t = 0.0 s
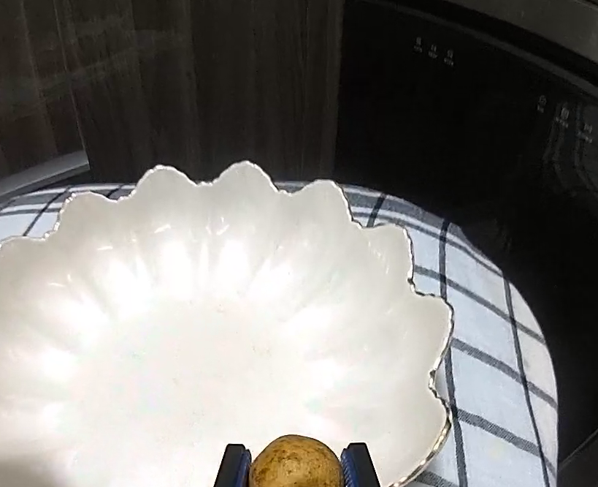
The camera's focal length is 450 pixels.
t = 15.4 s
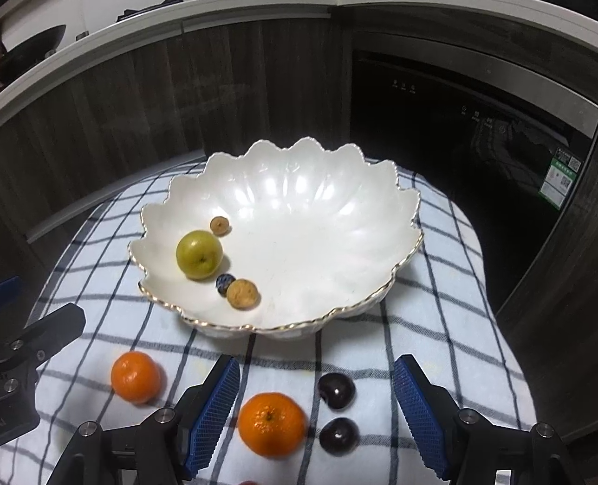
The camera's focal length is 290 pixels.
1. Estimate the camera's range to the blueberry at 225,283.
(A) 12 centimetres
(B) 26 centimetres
(B)
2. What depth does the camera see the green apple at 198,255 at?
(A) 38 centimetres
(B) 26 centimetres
(B)
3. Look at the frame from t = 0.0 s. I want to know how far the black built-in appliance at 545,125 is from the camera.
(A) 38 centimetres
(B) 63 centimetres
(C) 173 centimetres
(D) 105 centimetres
(A)
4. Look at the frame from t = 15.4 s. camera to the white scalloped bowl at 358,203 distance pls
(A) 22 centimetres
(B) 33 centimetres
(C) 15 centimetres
(B)
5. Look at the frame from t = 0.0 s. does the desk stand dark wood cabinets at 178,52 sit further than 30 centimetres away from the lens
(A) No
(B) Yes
(B)
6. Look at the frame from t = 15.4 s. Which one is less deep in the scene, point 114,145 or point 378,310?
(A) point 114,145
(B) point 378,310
(B)
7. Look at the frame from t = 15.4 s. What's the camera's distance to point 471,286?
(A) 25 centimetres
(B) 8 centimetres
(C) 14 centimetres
(A)
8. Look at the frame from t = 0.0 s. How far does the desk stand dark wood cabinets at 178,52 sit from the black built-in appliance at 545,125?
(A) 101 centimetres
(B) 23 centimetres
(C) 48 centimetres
(C)
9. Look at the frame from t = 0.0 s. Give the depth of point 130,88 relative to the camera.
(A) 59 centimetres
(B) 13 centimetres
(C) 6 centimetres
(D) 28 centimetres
(A)
